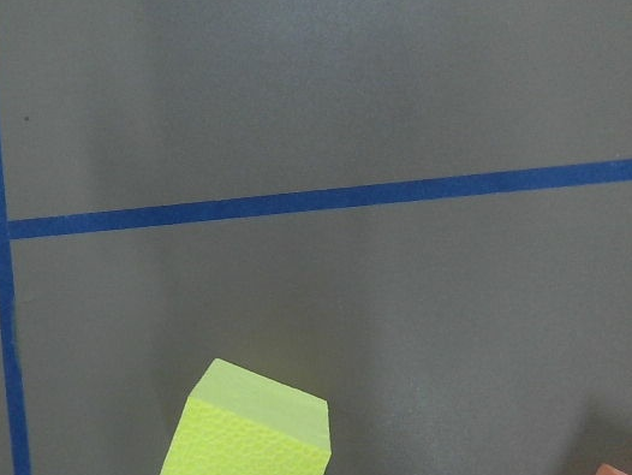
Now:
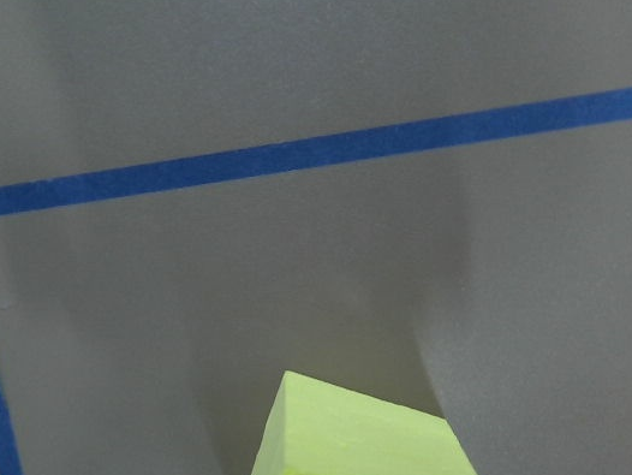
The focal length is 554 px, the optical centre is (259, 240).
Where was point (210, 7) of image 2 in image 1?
[133, 62]
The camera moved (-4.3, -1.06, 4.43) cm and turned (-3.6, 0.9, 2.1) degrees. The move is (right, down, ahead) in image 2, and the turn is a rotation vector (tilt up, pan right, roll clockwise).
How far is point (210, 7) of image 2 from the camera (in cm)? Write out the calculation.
Match in image 1: (133, 62)
Lens distortion: small
Without the rotation = (133, 62) rotated by (3.6, -0.9, -2.1) degrees = (114, 27)
Parallax in x = 114 - 210 = -96 px
Pixels from centre = 114 - 259 = -145 px
Depth = (focal length × move right - pixels from centre × move ahead) / parallax = (554 × (-4.3) - (-145) × 4.43) / (-96) = (-2382.2 - (-642.35)) / (-96) = -1739.85 / (-96) = 18.1 cm
